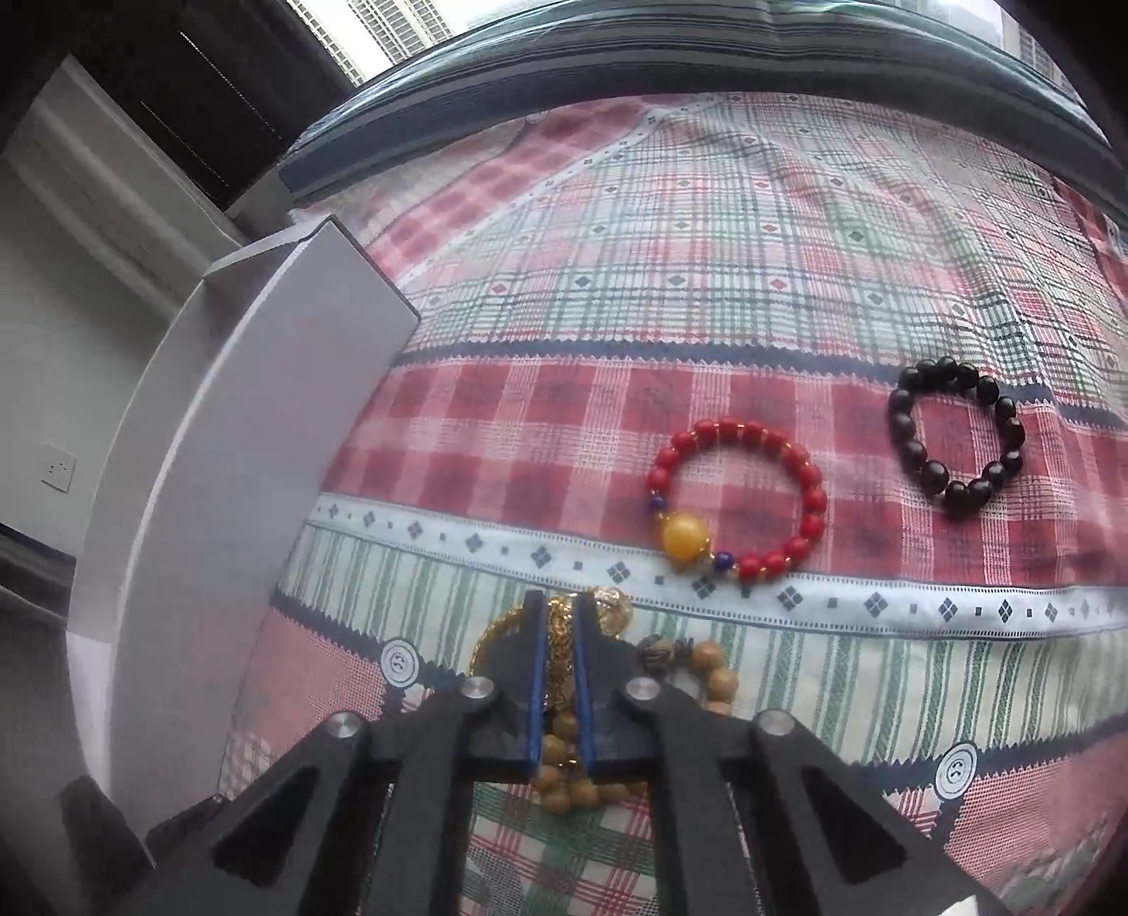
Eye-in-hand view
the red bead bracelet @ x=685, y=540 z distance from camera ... 5.8 inches
